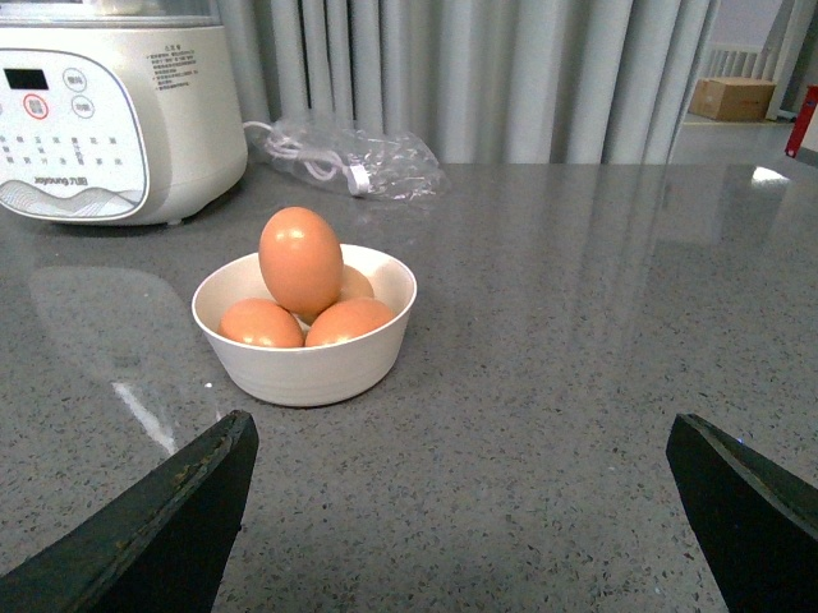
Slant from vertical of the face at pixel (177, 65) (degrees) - 4°
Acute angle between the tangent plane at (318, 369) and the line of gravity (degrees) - 16°
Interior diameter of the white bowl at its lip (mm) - 110mm
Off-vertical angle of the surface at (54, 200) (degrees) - 0°
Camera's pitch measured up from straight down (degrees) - 60°
